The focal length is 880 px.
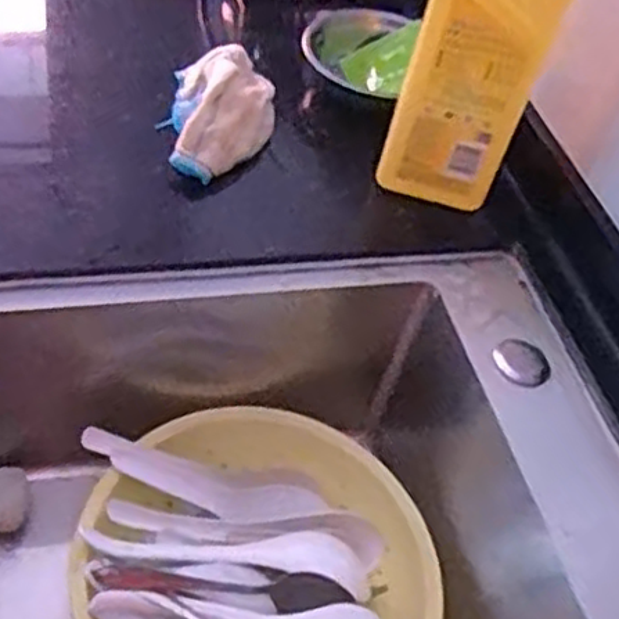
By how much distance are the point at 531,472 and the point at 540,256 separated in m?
0.172

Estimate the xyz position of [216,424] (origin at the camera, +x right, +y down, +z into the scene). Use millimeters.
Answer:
(-74, 91, 699)

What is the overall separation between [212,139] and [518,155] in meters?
0.226

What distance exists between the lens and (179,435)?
2.256 ft

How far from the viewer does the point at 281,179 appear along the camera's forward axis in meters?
1.064

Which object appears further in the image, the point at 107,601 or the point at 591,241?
the point at 591,241

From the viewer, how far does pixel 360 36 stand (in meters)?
0.794

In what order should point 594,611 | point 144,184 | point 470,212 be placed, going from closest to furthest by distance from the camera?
point 594,611
point 144,184
point 470,212

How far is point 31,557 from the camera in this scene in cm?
65.2

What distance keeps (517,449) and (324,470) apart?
0.187 metres

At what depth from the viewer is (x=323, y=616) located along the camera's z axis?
611 millimetres

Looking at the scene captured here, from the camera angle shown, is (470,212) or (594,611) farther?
(470,212)

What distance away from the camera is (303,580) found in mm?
622

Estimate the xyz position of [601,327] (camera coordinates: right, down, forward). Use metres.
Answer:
(0.199, 0.011, 0.635)

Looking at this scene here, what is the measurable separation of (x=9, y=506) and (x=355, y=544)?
0.857 ft

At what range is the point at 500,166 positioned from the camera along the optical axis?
0.669 metres

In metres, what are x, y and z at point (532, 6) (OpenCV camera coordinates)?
(0.139, -0.190, 0.561)

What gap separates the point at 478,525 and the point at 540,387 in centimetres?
15.5

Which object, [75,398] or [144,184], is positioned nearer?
[144,184]

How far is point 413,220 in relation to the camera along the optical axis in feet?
2.316

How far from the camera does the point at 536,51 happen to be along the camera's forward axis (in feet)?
1.918

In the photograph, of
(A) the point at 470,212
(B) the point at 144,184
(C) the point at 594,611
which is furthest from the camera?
(A) the point at 470,212

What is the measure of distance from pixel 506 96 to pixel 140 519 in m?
0.395
